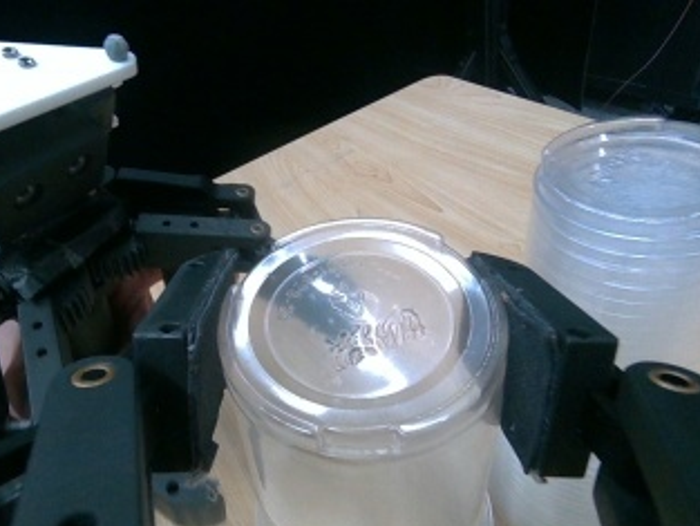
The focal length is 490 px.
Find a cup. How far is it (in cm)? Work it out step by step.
Location: (363, 323)
Opposite edges: (226, 378), (502, 378)
Span in pixels = 502 - 226 = 276 px
Actual span ≈ 4.2 cm
Depth = focal length * actual span / span in pixels = 490 * 4.2 / 276 = 7.5 cm
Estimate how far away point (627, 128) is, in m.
0.13
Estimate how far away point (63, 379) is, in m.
0.06
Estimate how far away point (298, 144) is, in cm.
58.0
